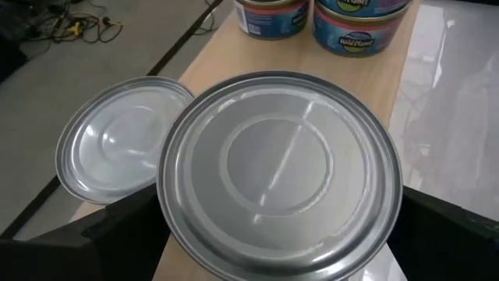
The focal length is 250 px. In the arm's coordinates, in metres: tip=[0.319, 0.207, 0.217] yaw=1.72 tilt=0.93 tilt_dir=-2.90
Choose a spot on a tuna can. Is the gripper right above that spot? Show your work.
Tuna can: at (273, 19)
Spot straight below the gripper: (275, 187)
Gap right in the image ~ 0.006 m
Gap up in the image ~ 0.191 m
Image right, in the arm's axes = (cos(yaw), sin(yaw)) = (cos(1.72), sin(1.72)) = (-0.149, 0.989)
Image up, in the arm's axes = (-sin(yaw), cos(yaw)) = (-0.989, -0.149)
Move = gap right * image right + gap up * image up = 0.006 * (-0.149, 0.989) + 0.191 * (-0.989, -0.149) = (-0.190, -0.023) m
Target = tip + move = (0.319, 0.207) + (-0.190, -0.023) = (0.129, 0.184) m
Distance to move = sqrt((-0.190)**2 + (-0.023)**2) = 0.191 m
Lined up (within 0.02 m)? 0.191 >= 0.02, so no
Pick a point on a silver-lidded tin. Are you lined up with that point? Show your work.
Silver-lidded tin: at (111, 139)
Spot straight below the gripper: (275, 187)
Gap right in the image ~ -0.092 m
Gap up in the image ~ 0.038 m
Image right, in the arm's axes = (cos(yaw), sin(yaw)) = (cos(1.72), sin(1.72)) = (-0.149, 0.989)
Image up, in the arm's axes = (-sin(yaw), cos(yaw)) = (-0.989, -0.149)
Move = gap right * image right + gap up * image up = -0.092 * (-0.149, 0.989) + 0.038 * (-0.989, -0.149) = (-0.024, -0.097) m
Target = tip + move = (0.319, 0.207) + (-0.024, -0.097) = (0.295, 0.110) m
Distance to move = sqrt((-0.024)**2 + (-0.097)**2) = 0.100 m
Lined up (within 0.02 m)? 0.100 >= 0.02, so no
